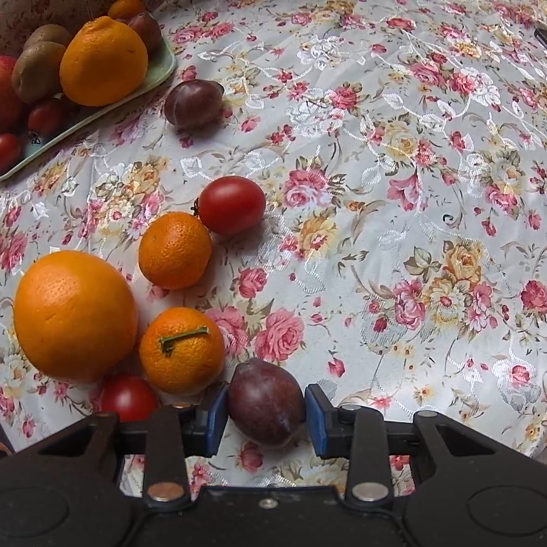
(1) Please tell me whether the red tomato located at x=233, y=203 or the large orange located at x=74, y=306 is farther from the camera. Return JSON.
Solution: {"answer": "red tomato"}
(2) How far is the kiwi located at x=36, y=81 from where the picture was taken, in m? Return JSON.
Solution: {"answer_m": 0.173}
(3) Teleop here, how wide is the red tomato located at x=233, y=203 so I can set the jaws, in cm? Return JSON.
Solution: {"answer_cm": 3.5}
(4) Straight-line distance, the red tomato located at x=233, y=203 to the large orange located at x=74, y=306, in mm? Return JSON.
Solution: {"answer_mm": 91}
